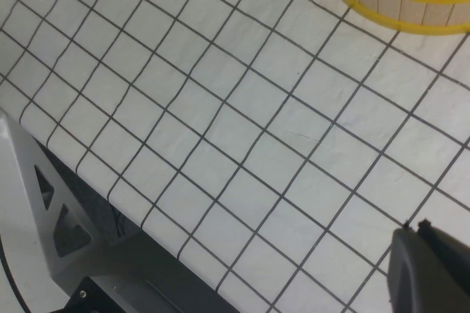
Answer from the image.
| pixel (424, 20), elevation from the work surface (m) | 0.02 |
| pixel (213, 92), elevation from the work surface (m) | 0.00 |
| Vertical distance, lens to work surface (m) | 0.34 |
